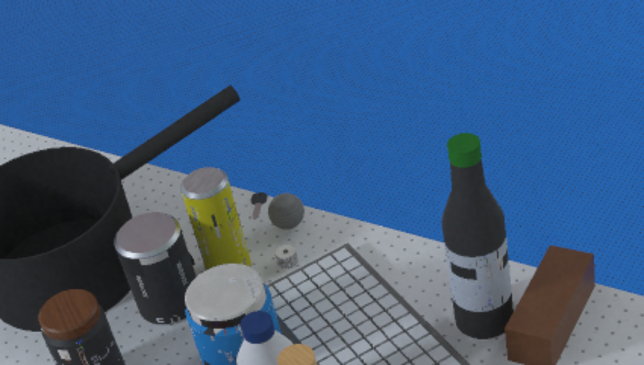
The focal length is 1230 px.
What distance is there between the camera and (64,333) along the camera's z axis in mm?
1200

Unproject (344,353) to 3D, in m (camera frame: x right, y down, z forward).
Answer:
(0.023, 0.175, 1.255)

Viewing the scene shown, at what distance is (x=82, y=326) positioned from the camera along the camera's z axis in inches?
47.34

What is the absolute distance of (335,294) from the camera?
4.344ft

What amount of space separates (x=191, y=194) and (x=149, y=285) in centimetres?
10.9

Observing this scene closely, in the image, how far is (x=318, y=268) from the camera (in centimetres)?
136.0

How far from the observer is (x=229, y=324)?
1.197 meters

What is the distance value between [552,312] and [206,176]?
0.392 metres

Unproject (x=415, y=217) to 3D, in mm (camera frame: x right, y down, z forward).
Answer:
(217, 81, 2875)

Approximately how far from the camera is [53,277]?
4.356ft

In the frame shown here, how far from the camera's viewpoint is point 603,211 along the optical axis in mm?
2785

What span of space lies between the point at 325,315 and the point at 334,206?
5.430 feet

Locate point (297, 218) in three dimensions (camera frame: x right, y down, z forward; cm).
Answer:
(-2.8, 4.2, 142.6)

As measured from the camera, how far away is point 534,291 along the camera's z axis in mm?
1239

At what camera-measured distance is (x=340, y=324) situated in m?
1.288
